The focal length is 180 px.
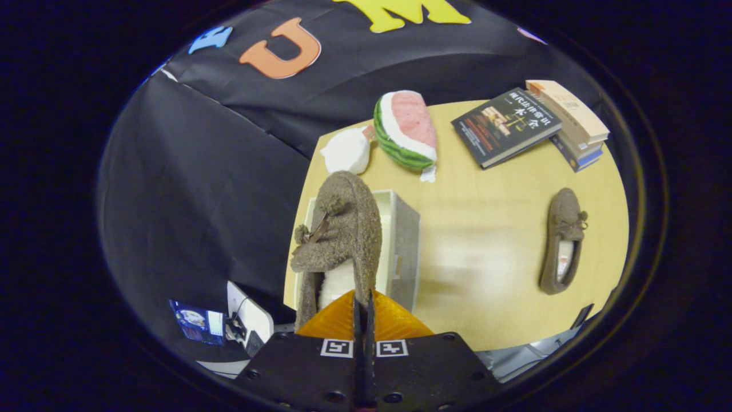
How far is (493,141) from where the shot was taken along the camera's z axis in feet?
1.068

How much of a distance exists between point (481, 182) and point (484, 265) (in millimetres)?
214

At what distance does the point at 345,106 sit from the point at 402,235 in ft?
2.241

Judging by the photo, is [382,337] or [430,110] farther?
[430,110]

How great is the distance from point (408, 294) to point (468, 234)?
190mm

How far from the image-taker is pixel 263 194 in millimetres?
878

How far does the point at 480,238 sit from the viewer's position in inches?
13.06

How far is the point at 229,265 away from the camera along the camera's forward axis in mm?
741

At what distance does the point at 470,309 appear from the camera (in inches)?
11.16

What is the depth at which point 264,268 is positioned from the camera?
931mm

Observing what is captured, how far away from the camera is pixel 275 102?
619mm

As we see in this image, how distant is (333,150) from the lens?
51.2 cm

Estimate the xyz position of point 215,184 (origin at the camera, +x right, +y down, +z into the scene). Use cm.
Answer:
(-75.3, -13.7, 64.3)

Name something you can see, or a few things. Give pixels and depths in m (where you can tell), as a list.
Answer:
- wooden table (486,252): 0.315 m
- fuzzy brown shoe (338,234)
- open grey storage box (403,246): 0.297 m
- white plush (346,151): 0.492 m
- watermelon-slice plush (406,130): 0.381 m

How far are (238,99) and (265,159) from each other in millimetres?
436

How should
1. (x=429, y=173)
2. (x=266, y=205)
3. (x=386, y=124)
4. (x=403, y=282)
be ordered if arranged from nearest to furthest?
(x=403, y=282), (x=386, y=124), (x=429, y=173), (x=266, y=205)

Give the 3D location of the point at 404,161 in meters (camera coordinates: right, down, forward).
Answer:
(0.075, -0.127, 0.407)

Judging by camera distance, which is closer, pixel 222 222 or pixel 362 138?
pixel 362 138
